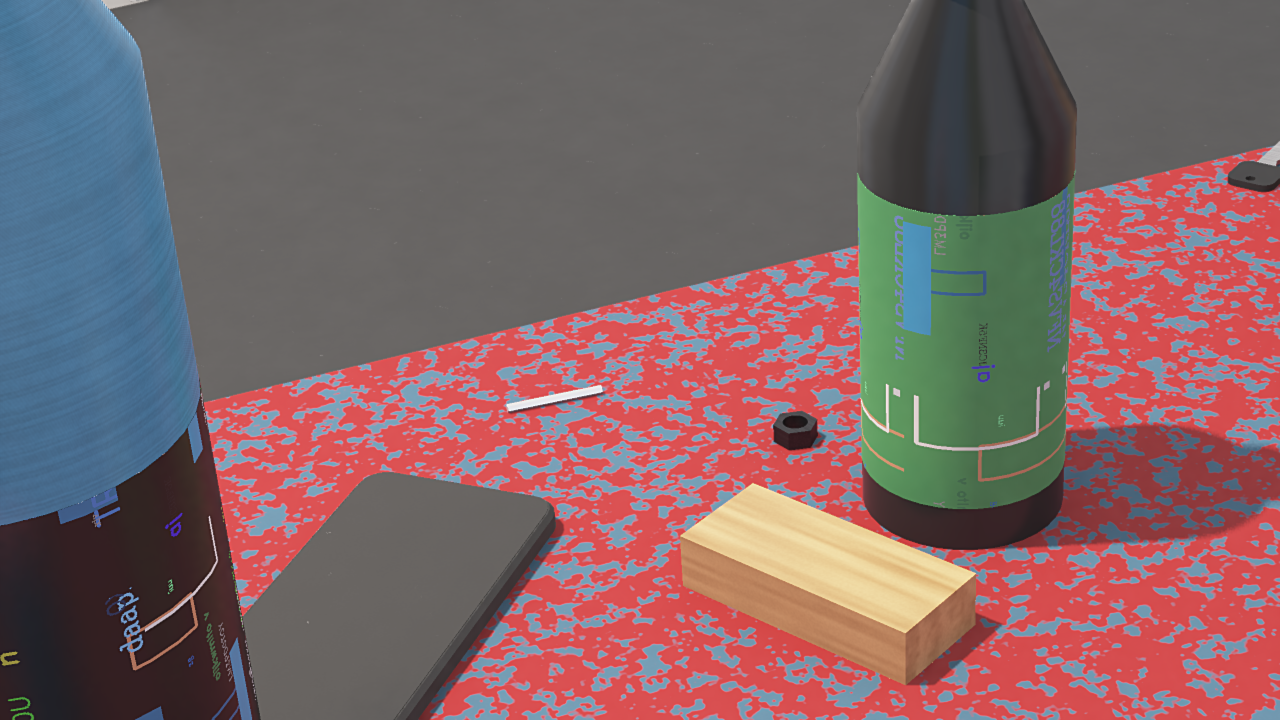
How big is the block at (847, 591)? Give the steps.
Real span: about 8.6 cm
Edge pixels: (691, 528), (960, 637)
Apparent span = sqrt((960 - 691)^2 + (637 - 528)^2) = 290 px
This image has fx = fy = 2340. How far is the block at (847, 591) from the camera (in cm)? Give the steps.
Depth = focal length * real span / apparent span = 2340 * 8.6 / 290 = 69.4 cm
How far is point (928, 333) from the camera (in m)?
0.67
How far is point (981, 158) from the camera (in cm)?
64.2
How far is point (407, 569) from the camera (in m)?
0.70
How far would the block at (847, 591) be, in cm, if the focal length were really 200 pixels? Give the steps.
Depth = focal length * real span / apparent span = 200 * 8.6 / 290 = 5.9 cm
